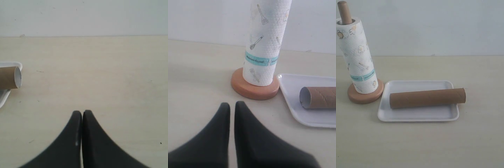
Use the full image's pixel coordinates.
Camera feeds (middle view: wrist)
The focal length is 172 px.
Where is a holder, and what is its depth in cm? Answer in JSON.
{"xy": [254, 89], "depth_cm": 40.8}
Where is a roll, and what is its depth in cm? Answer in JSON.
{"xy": [264, 38], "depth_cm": 34.1}
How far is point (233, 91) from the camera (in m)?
0.425
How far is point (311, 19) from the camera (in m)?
0.632
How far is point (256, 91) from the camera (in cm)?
40.2
